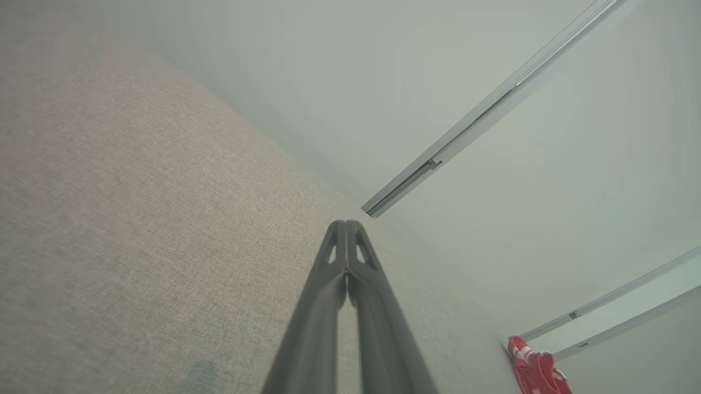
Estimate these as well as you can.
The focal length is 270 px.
is the spot at (486, 30) more distant from the lens than the spot at (226, 308)
Write 1 for yes and 0 for no. -> 1
What's the additional depth of the spot at (580, 214) compared with the spot at (467, 47)? [inches] -> Estimated 7.7 in.
Taking depth into account, what's the distance between the spot at (226, 308) and the spot at (467, 47)? [inches] -> approx 25.0 in
How much distance separates the camera from the spot at (92, 363)? [inches] -> Approximately 4.8 in.
Are the camera and the spot at (61, 268) more than 9.5 in apart? Write 1 for yes and 0 for no. -> 0
Is the spot at (132, 294) less than 4.6 in away from where the picture was taken? Write 1 for yes and 0 for no. -> 0
